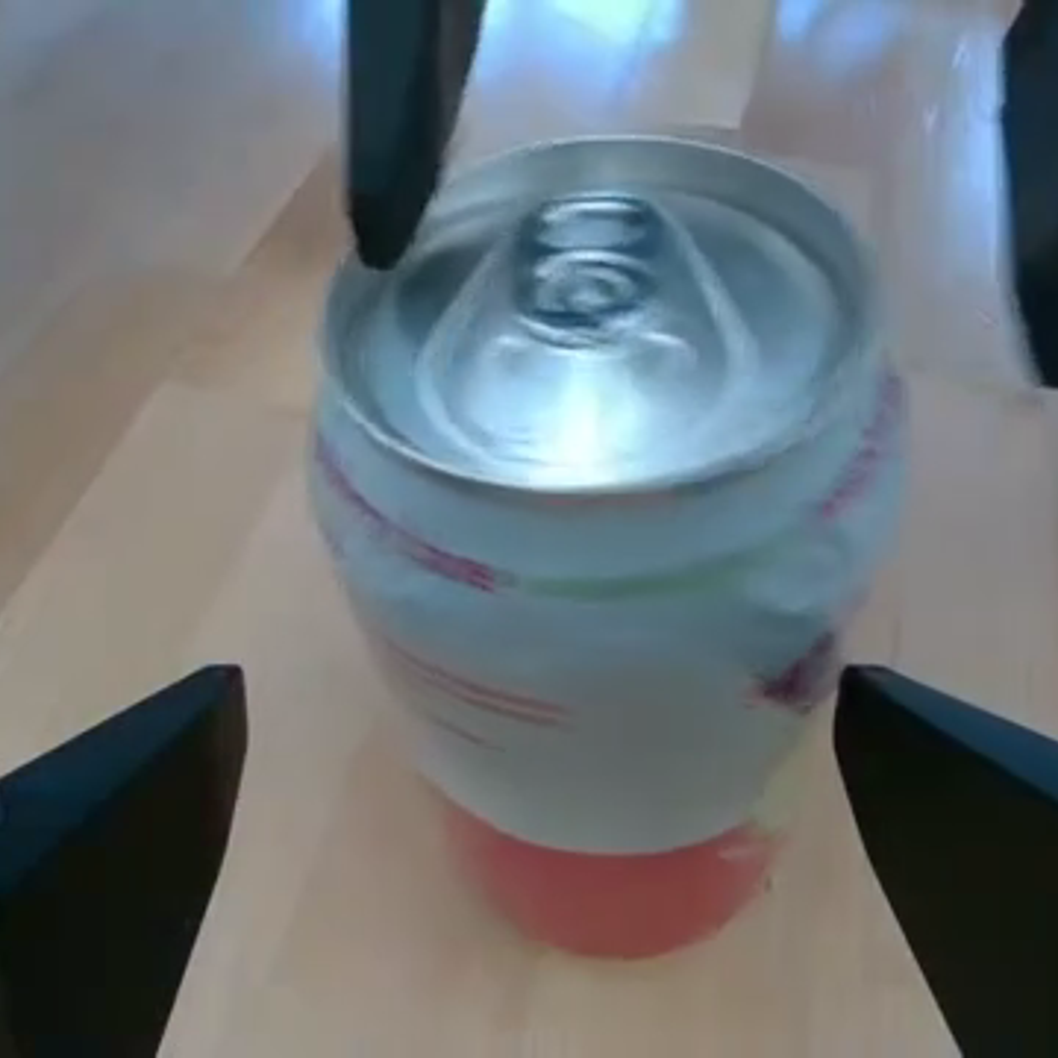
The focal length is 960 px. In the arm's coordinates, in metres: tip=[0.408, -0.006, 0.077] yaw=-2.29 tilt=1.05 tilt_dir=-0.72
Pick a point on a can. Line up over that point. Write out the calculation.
Can: pixel (606, 459)
Going straight down, the gripper lands at: (531, 704)
Offset right in the picture ≈ 0.006 m
Offset up in the picture ≈ 0.010 m
Picture right, in the arm's axes = (cos(yaw), sin(yaw)) = (cos(-2.29), sin(-2.29)) = (-0.659, -0.752)
Picture up, in the arm's axes = (-sin(yaw), cos(yaw)) = (0.752, -0.659)
Move = offset right * picture right + offset up * picture up = 0.006 * (-0.659, -0.752) + 0.010 * (0.752, -0.659) = (0.004, -0.011) m
Goal = tip + move = (0.408, -0.006) + (0.004, -0.011) = (0.412, -0.017) m
Length of the move = sqrt(0.004^2 + (-0.011)^2) = 0.012 m
Lined up before moving (within 0.02 m)? 0.012 < 0.02, so yes
